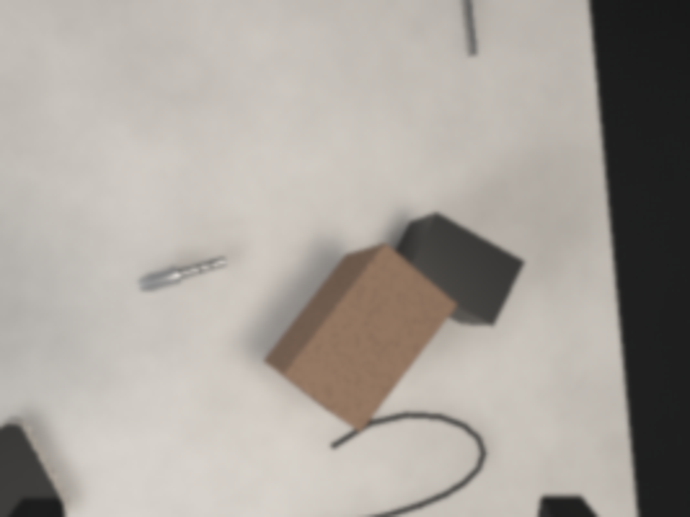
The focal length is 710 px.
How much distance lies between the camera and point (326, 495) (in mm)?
445

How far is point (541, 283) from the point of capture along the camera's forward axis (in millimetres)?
492

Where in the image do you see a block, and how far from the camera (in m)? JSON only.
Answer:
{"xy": [461, 267], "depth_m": 0.426}

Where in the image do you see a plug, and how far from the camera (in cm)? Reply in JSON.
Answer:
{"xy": [177, 275], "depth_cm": 42.1}

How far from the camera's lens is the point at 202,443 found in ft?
1.406

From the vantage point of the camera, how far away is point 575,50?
0.508 meters

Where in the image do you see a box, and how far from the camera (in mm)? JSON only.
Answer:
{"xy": [360, 334], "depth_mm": 370}

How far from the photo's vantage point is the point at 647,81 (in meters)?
1.326
